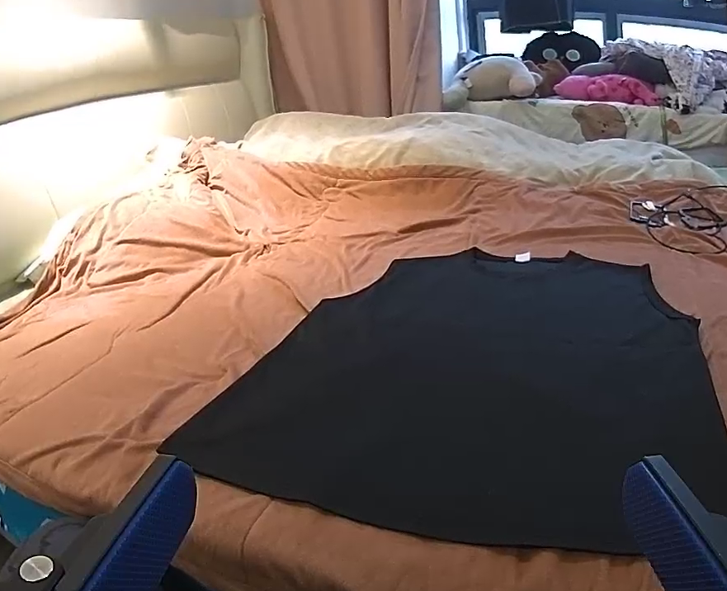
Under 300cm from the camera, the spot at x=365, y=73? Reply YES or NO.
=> YES
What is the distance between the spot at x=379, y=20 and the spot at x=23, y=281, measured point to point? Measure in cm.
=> 123.0cm
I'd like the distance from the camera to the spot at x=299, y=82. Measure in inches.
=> 66.9in
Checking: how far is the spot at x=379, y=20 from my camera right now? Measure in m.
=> 1.464m
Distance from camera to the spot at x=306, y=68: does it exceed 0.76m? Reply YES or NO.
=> YES
